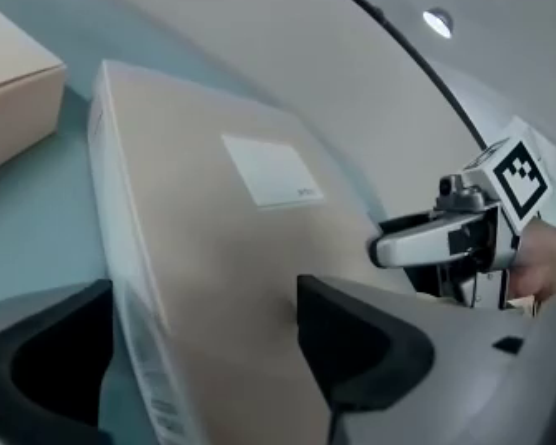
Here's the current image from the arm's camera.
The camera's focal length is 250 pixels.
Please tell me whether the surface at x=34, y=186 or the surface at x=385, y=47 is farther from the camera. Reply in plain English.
The surface at x=385, y=47 is farther.
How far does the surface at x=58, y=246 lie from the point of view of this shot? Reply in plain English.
The surface at x=58, y=246 sits about 0.103 metres away.
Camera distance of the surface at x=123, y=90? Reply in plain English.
The surface at x=123, y=90 sits about 0.093 metres away.
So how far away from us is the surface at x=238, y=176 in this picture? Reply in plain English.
0.121 metres from the camera.
